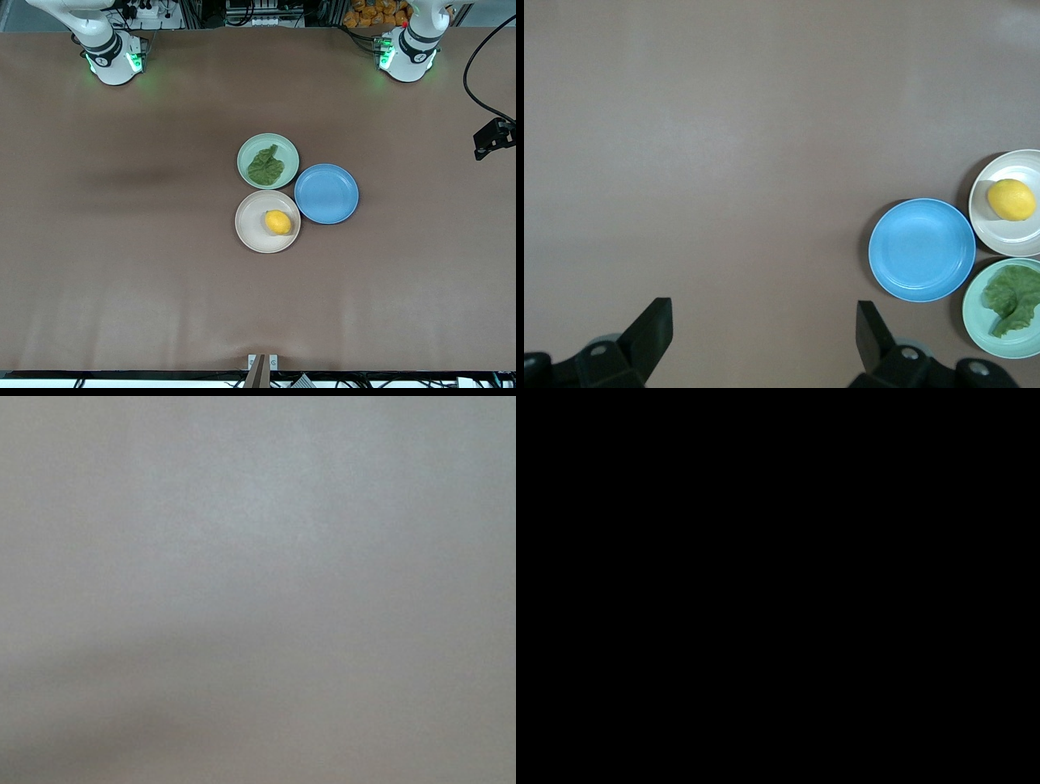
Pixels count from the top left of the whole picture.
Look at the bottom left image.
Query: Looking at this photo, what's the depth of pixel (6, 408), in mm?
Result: about 568 mm
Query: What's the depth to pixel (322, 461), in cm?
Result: about 61.2 cm
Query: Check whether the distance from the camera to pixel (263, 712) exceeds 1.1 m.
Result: no
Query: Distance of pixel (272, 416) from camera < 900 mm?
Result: yes
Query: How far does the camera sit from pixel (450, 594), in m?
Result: about 0.639 m
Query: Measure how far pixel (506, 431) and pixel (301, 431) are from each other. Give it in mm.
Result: about 221 mm
